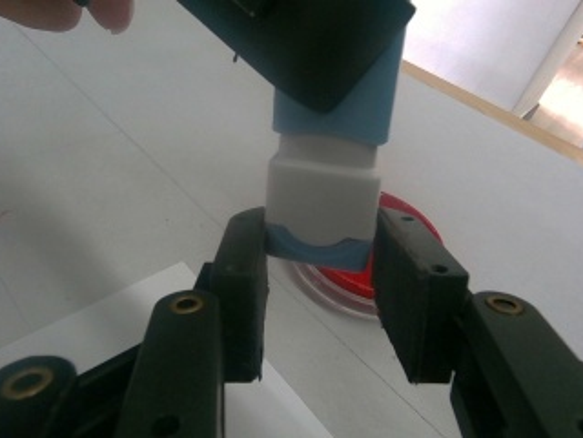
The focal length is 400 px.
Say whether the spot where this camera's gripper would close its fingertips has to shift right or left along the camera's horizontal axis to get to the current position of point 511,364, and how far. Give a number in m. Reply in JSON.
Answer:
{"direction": "right", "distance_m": 0.024}

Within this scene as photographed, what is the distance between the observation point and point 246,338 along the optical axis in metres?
0.075

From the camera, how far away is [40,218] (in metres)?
0.181

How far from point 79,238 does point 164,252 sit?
3.9 centimetres

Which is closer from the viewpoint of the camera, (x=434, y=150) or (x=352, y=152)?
(x=352, y=152)

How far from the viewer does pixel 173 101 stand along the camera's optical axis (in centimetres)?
27.8

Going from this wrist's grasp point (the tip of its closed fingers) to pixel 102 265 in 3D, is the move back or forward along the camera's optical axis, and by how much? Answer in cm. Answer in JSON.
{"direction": "forward", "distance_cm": 5.7}

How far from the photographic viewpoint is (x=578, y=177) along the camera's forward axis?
0.315m

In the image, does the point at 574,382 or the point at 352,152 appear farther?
the point at 352,152

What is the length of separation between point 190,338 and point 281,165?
4.6cm

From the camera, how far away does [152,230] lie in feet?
0.621

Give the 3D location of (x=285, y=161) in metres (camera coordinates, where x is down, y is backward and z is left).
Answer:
(-0.013, -0.092, 0.002)

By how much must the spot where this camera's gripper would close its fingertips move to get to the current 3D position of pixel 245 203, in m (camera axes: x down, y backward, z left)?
(-0.015, -0.104, 0.032)

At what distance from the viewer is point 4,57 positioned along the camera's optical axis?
27.2cm

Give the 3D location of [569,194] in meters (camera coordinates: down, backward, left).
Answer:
(-0.018, -0.294, -0.205)

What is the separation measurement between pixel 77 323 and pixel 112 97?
17.4 cm

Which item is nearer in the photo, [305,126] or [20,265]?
[305,126]

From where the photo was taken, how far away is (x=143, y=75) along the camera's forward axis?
11.62 inches

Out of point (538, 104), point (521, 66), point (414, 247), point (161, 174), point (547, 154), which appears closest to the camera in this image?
point (414, 247)

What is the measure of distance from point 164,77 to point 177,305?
0.272m

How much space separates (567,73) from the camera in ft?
9.379

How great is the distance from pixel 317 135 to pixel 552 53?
1.718 meters

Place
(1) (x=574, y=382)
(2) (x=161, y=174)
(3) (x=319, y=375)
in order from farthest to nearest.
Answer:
(2) (x=161, y=174), (3) (x=319, y=375), (1) (x=574, y=382)

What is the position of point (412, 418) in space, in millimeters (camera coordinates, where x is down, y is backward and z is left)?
(75, -148, -45)

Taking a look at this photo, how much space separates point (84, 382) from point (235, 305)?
0.088 ft

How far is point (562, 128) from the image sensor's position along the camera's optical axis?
2052mm

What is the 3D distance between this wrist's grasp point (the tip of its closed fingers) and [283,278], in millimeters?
76
